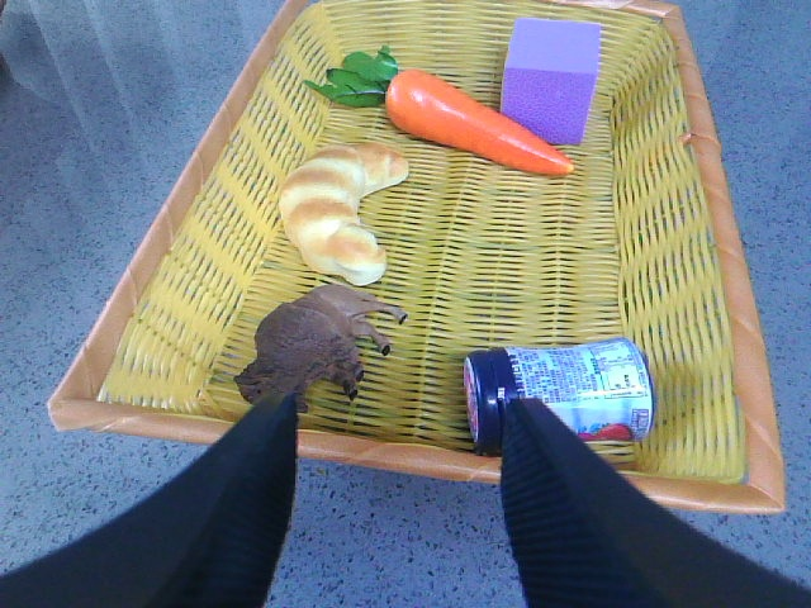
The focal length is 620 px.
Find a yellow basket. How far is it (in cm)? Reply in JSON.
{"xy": [621, 247], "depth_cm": 38.6}
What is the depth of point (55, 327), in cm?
36.6
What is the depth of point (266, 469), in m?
0.09
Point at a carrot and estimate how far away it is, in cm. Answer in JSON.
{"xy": [426, 107], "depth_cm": 43.4}
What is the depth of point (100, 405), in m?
0.25
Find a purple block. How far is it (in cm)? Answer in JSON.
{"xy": [553, 56], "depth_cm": 41.6}
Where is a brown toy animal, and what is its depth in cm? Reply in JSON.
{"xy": [306, 338], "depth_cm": 31.2}
